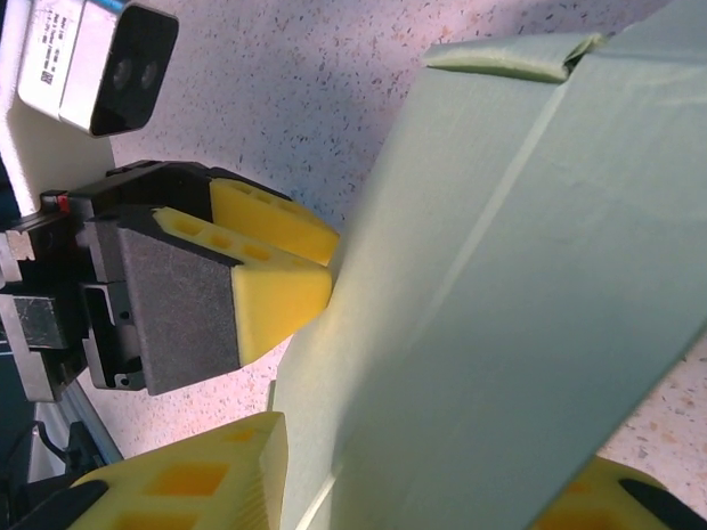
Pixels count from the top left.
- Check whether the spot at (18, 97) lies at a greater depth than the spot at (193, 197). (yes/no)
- no
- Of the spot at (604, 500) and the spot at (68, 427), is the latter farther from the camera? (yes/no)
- yes
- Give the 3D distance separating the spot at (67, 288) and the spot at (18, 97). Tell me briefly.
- roughly 0.06 metres
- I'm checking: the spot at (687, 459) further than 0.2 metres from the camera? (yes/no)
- no
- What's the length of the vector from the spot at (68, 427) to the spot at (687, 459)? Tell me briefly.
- About 0.63 metres, straight-line.
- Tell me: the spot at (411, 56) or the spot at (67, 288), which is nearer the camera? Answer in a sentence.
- The closer one is the spot at (67, 288).
